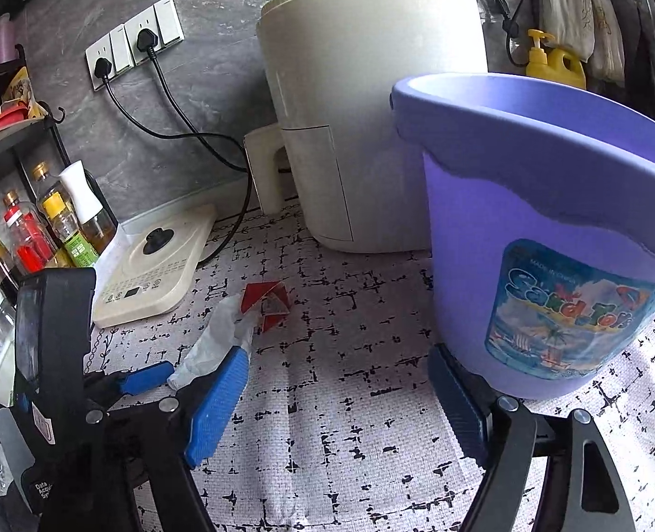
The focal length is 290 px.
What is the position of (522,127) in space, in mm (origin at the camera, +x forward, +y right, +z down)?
(48, 44, -32)

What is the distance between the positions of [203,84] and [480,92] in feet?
1.214

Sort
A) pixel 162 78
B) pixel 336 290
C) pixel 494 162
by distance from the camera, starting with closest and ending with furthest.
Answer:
pixel 494 162
pixel 336 290
pixel 162 78

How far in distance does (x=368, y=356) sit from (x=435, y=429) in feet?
0.240

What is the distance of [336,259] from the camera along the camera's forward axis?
0.292 meters

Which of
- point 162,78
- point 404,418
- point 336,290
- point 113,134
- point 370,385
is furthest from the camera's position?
point 113,134

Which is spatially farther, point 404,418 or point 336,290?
point 336,290

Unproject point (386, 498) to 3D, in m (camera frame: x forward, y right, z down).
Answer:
(0.118, 0.032, 0.131)

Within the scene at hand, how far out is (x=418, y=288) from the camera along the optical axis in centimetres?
23.7

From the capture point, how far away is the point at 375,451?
0.144m

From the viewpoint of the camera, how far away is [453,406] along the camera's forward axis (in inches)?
3.25

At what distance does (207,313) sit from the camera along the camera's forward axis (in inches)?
10.70

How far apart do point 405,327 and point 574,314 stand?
0.143 metres

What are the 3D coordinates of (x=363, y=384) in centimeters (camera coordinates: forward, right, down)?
(18.2, 2.4, 8.1)

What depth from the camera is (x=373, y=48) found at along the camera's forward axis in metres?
0.151

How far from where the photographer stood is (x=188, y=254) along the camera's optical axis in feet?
1.037

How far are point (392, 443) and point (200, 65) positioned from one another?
1.600ft

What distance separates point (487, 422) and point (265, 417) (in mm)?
153

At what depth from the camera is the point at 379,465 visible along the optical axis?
0.445ft

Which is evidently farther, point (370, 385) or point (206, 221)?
point (206, 221)

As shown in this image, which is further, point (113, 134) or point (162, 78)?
point (113, 134)

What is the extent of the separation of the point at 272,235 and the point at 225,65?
0.873 feet

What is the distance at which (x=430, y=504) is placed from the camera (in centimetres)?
10.8
